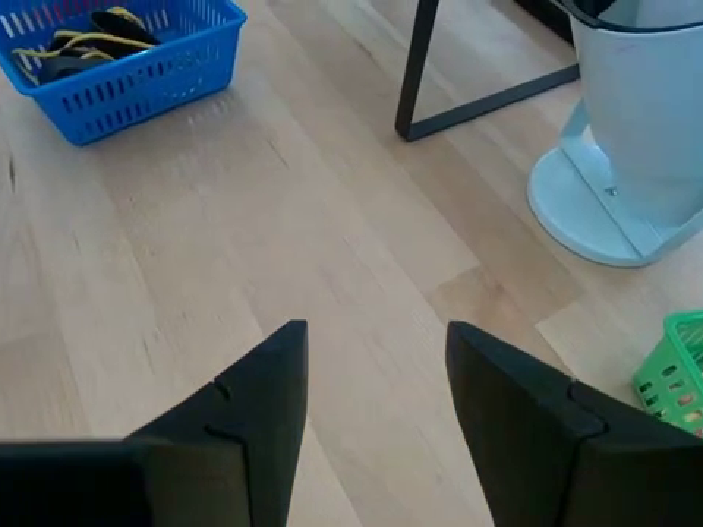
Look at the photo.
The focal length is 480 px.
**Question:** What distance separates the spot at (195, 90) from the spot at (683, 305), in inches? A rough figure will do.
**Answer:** approx 14 in

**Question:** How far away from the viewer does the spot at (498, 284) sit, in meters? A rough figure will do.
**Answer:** Looks like 0.29 m.

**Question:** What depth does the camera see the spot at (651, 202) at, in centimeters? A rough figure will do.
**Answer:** I'd say 28 cm.

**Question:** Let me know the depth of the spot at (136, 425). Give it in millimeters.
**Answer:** The spot at (136, 425) sits about 227 mm away.

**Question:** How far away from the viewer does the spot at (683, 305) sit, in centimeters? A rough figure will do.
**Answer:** 30 cm, roughly.

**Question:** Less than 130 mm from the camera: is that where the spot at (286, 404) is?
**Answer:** yes

